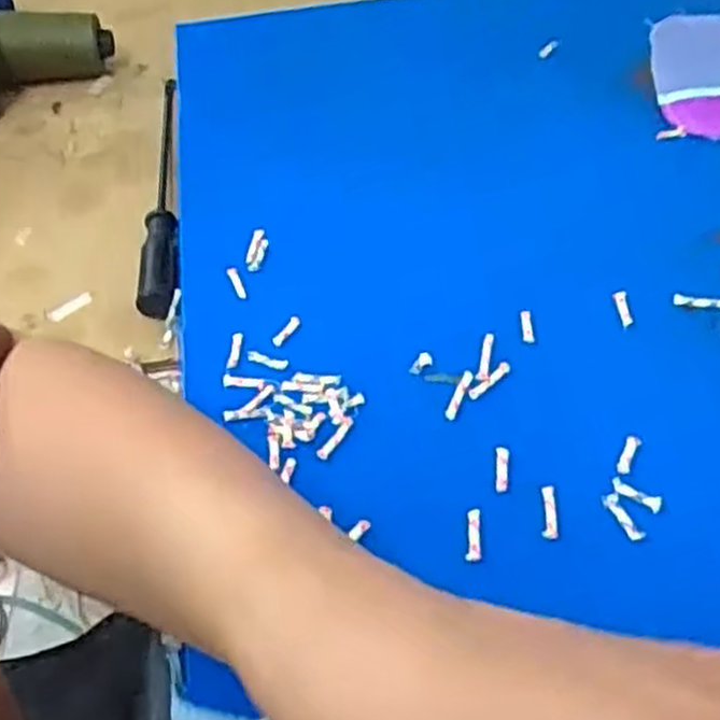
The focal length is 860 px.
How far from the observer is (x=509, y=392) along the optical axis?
465 mm

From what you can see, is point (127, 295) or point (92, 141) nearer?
point (127, 295)

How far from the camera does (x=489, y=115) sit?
75.0cm

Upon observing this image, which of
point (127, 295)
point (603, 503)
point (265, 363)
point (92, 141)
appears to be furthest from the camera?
point (92, 141)

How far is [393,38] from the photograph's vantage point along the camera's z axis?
73.5 centimetres

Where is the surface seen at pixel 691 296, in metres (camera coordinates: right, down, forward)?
(0.192, -0.038, 0.506)

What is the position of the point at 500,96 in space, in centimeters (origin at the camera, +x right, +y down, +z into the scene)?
(11.9, -22.5, 71.9)

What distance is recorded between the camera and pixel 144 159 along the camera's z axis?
66.9 cm

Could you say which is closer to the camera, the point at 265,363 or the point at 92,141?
the point at 265,363

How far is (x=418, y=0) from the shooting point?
0.723 m

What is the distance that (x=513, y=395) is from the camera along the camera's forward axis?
0.464 m

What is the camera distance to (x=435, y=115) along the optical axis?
74.6cm

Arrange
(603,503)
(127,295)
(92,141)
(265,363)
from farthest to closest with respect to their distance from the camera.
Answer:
(92,141), (127,295), (265,363), (603,503)

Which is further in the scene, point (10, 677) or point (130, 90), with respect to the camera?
point (130, 90)

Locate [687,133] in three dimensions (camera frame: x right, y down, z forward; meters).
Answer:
(0.225, -0.157, 0.591)

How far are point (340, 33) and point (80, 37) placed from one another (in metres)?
0.223

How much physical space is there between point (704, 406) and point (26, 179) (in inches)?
19.73

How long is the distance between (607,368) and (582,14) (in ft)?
1.129

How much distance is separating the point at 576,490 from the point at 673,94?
338 millimetres

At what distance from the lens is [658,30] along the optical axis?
0.653 m

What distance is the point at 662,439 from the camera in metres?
0.441

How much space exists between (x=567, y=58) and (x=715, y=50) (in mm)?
113

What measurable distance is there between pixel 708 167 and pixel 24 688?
52.4 centimetres
